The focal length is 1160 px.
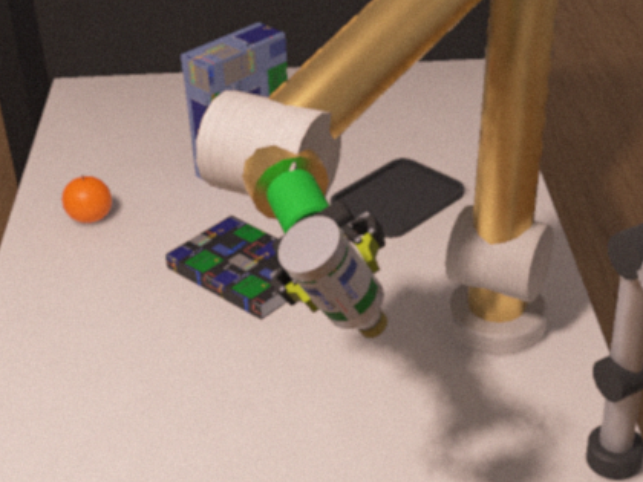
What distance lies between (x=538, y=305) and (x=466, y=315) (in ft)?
0.339

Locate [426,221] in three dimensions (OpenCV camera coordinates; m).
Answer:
(0.166, -0.032, 1.829)

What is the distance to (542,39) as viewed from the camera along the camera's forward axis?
1.358 meters

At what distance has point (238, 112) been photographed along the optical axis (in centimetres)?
120.8

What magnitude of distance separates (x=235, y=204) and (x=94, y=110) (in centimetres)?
43.2

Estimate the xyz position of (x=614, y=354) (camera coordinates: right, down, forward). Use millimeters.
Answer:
(328, 127, 1278)

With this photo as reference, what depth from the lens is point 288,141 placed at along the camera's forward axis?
117.3cm

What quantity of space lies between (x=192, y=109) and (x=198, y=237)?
236mm

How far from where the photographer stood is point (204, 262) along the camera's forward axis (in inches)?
67.68

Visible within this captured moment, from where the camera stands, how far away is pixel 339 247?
1.019 m

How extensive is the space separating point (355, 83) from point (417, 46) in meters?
0.084

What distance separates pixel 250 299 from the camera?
1.642m

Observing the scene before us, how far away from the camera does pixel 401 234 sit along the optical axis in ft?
5.891

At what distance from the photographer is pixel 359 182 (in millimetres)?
1907

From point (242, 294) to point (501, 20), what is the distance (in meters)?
0.552

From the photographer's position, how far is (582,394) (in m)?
1.486

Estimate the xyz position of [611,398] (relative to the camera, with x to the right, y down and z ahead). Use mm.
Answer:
(329, 179, 1296)
